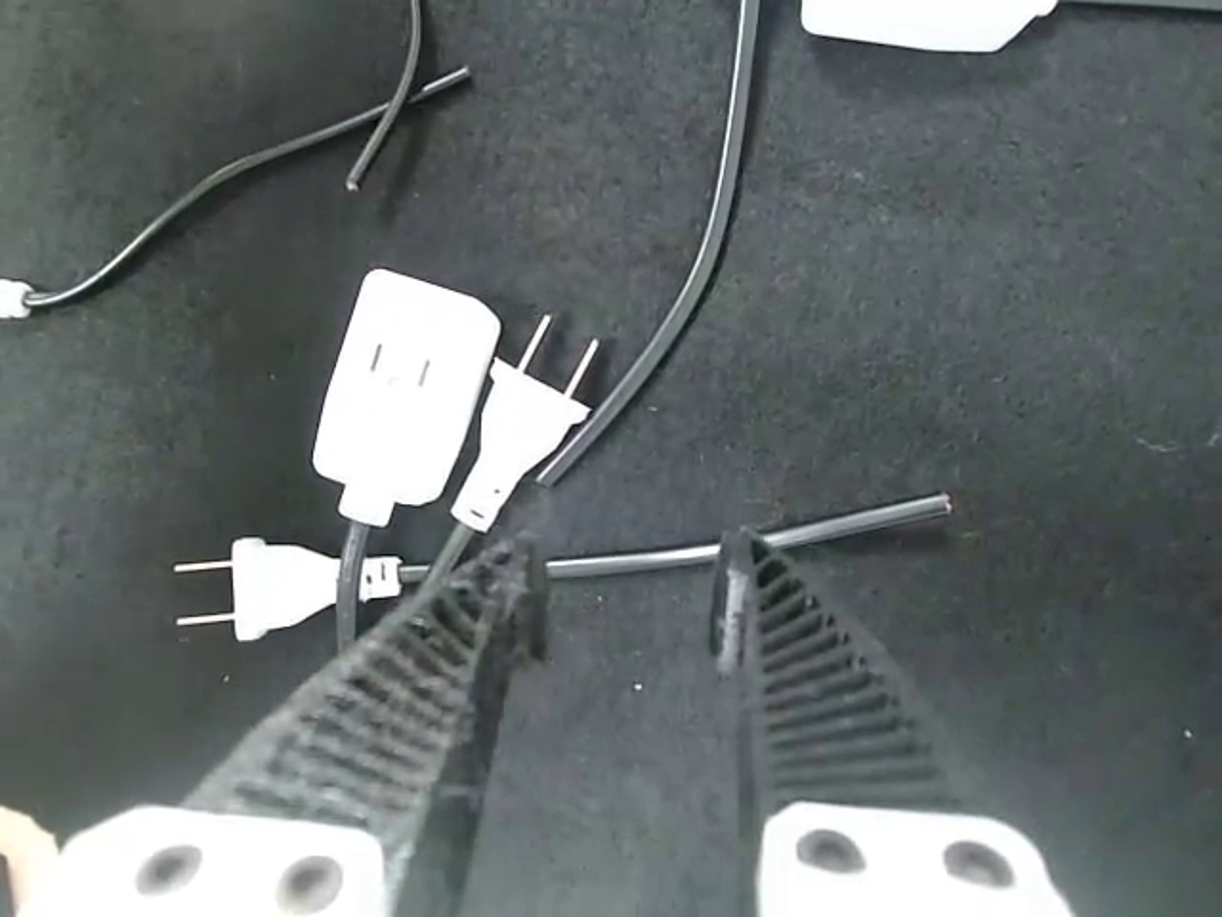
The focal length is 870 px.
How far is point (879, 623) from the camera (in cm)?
19.7
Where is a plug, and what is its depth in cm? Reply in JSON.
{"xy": [518, 426], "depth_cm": 19.9}
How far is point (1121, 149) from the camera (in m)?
0.196
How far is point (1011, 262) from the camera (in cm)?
19.8
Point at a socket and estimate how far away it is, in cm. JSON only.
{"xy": [398, 383], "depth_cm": 19.5}
